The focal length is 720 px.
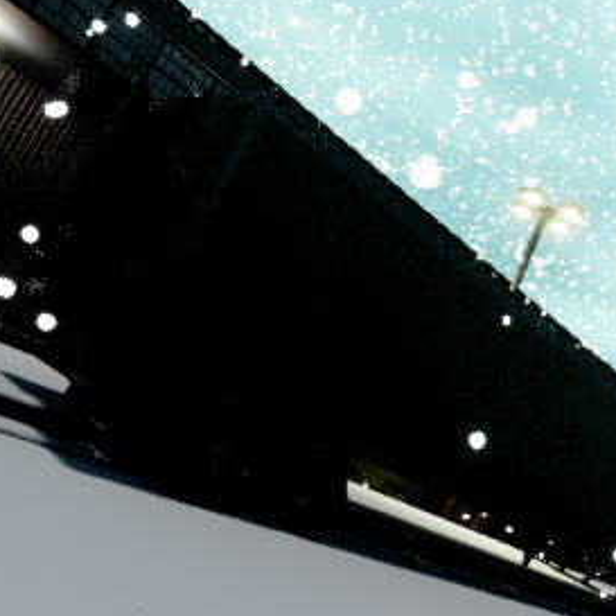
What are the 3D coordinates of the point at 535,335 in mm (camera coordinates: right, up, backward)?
(3368, -385, -10215)

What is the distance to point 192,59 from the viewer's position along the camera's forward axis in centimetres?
1667

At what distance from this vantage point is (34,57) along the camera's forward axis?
581 inches

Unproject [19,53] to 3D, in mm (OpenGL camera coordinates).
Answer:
(-5620, 5093, -14982)

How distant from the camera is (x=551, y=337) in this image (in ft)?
34.3

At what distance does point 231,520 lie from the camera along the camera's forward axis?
288 inches

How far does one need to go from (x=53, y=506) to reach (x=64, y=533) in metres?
0.50

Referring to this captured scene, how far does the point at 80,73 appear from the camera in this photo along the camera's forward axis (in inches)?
565

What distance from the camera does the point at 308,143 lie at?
7.29m

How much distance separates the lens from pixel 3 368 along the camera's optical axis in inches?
350

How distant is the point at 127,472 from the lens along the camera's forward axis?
24.2 ft

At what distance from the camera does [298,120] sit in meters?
7.24

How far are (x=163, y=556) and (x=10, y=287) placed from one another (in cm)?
302

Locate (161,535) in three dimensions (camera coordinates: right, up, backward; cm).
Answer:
(-103, -166, -546)

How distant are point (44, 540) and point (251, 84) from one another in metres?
14.8
